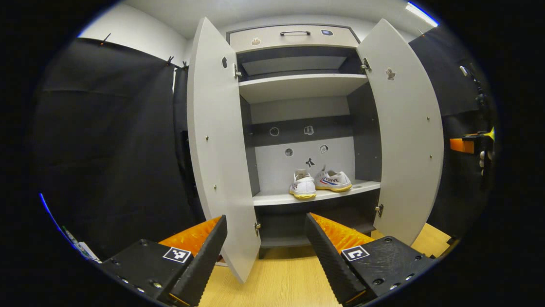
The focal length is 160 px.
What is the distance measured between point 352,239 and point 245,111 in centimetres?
57.7

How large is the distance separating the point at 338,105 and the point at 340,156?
0.280 metres

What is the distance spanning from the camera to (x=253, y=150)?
668mm

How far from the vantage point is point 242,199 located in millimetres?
383

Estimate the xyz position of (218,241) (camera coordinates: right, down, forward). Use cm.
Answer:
(-4.7, 8.9, 11.1)

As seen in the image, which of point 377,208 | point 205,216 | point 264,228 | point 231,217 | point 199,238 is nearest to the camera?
point 199,238

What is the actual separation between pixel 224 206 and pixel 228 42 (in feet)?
2.029

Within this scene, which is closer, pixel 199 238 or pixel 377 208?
pixel 199 238

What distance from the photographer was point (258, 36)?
432 mm

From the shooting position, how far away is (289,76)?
44.4 cm

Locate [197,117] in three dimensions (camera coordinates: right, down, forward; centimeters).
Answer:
(-11.9, -6.5, 22.1)

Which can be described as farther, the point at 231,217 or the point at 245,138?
the point at 245,138

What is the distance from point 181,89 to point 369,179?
125.8cm

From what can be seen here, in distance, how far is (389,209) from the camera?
14.00 inches

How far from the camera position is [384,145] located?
0.404 meters

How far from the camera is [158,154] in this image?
73.6cm

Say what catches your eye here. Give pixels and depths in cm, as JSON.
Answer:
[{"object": "tall grey shoe cabinet", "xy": [300, 86], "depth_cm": 52.1}]

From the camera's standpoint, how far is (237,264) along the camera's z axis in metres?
0.257
